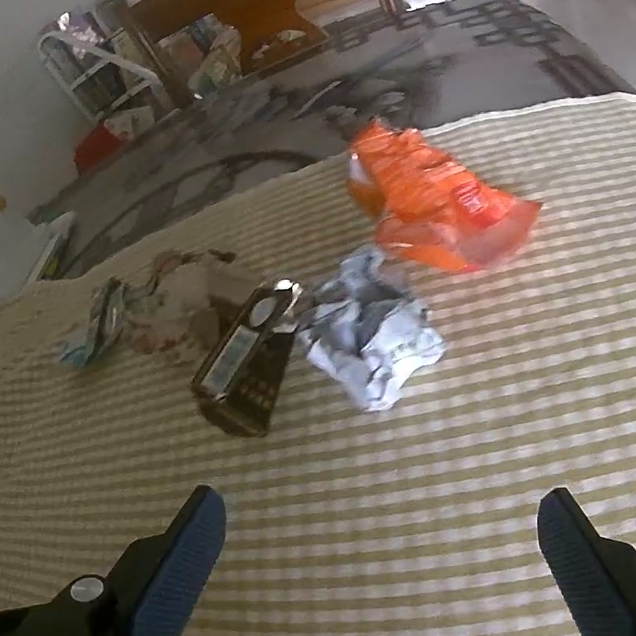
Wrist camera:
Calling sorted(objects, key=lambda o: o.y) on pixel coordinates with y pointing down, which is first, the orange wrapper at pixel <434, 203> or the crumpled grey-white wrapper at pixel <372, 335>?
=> The orange wrapper
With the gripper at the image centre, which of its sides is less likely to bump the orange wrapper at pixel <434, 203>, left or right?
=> Left
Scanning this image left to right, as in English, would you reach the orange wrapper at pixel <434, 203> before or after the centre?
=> After
